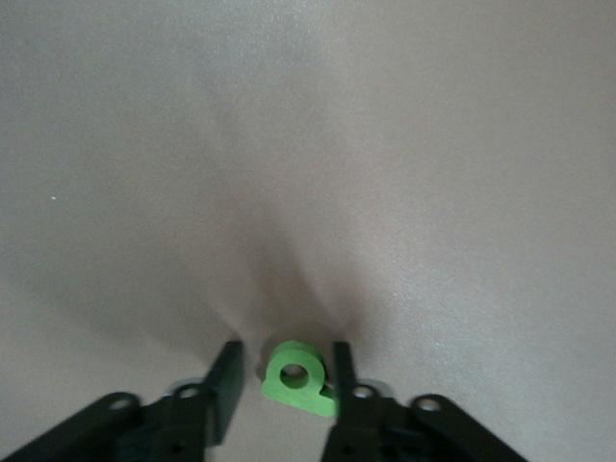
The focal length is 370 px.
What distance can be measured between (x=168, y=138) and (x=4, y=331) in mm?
106

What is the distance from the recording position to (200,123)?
0.14m

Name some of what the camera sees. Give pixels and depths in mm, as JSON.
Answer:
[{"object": "small green letter", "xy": [295, 392], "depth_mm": 148}]

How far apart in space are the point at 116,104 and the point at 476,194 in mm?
145

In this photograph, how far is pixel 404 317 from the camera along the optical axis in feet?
0.51

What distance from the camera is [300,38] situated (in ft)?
0.46

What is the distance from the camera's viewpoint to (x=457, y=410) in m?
0.11

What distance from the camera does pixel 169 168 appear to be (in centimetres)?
14.6

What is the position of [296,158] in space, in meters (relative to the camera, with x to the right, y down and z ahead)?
(-0.006, -0.030, 0.145)

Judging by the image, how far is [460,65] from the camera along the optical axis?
5.57 inches

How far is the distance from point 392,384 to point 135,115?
0.15 metres

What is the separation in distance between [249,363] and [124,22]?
142mm

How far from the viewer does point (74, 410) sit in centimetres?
15.8

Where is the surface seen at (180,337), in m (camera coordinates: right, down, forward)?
(-0.054, 0.042, 0.154)

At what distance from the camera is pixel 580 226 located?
0.491 feet
